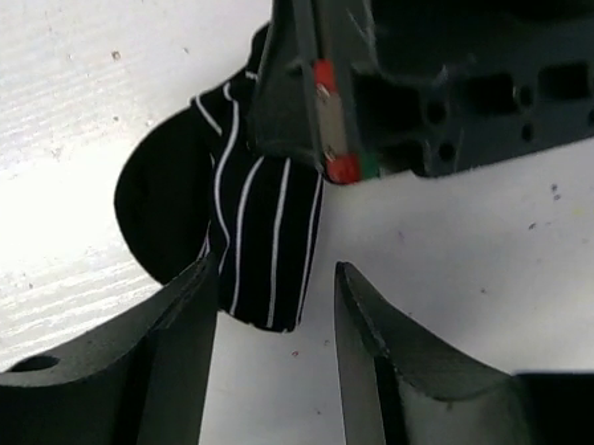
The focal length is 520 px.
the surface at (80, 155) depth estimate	184 mm
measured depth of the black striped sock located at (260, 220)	176 mm
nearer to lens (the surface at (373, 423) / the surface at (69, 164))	The surface at (373, 423)
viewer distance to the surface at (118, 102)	184 mm
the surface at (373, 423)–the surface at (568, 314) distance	159 mm
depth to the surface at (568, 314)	199 mm
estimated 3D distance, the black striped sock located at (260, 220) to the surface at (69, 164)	72 mm
